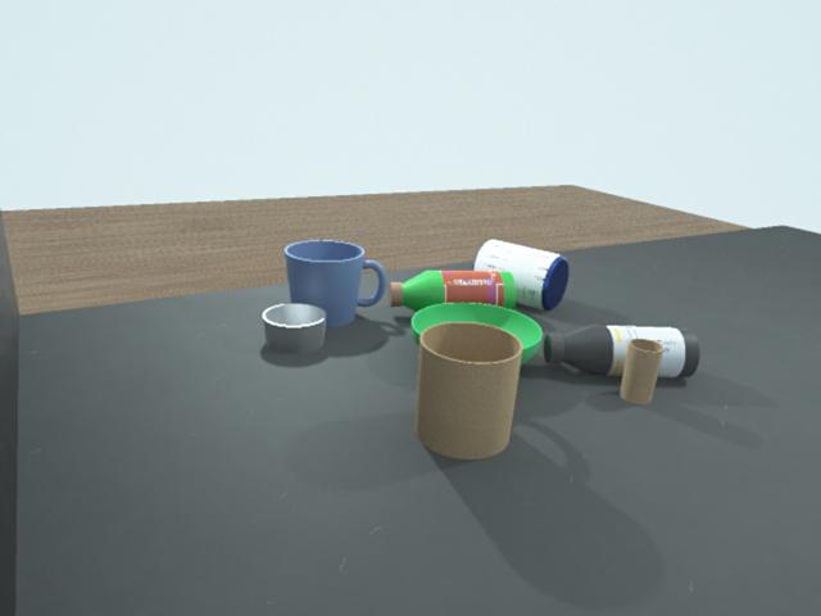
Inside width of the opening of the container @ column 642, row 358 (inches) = 1.1
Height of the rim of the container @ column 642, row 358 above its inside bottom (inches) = 2.0
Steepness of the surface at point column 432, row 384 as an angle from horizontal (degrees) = 89
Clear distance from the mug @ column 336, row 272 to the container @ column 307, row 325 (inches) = 0.3
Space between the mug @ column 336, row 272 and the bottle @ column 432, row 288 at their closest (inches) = 0.2
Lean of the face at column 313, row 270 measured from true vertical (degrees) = 4
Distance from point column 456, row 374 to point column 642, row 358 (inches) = 8.2
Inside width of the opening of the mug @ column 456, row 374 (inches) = 3.1
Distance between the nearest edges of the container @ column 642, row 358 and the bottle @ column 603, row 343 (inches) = 0.4
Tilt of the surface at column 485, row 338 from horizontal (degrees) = 90
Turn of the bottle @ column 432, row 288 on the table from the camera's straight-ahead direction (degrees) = 79
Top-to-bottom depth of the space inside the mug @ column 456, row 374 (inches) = 3.0
